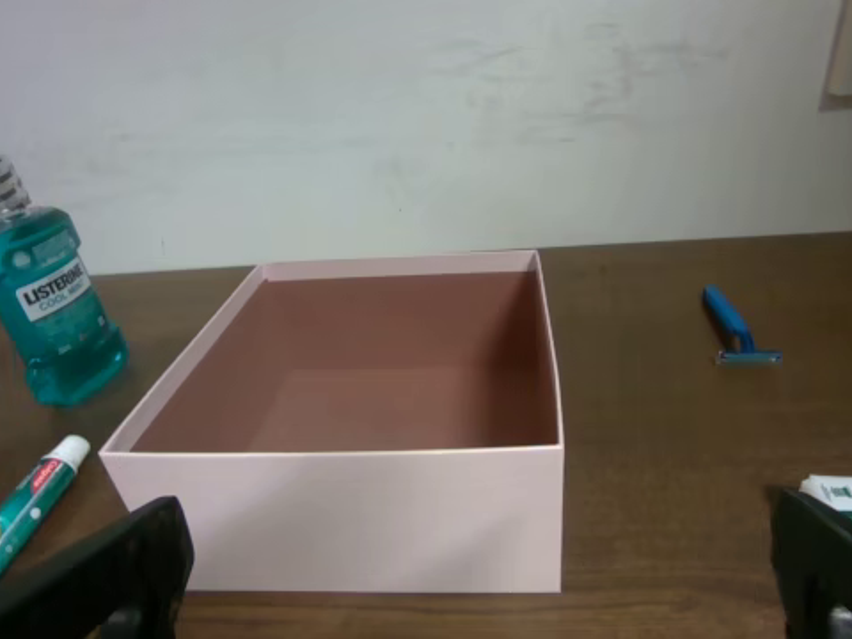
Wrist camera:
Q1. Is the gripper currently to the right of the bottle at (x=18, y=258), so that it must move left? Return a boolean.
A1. True

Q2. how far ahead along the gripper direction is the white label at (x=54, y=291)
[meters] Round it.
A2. 0.30

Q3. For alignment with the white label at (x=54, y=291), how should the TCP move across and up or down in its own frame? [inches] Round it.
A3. 11 left, 3 down

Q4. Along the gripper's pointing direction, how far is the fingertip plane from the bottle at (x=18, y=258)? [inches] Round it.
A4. 11

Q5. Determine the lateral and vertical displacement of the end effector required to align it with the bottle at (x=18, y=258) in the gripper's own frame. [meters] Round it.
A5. 0.30 left, 0.05 down

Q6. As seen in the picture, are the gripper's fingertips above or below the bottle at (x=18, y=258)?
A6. Below

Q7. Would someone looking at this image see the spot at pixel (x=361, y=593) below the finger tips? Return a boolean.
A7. True

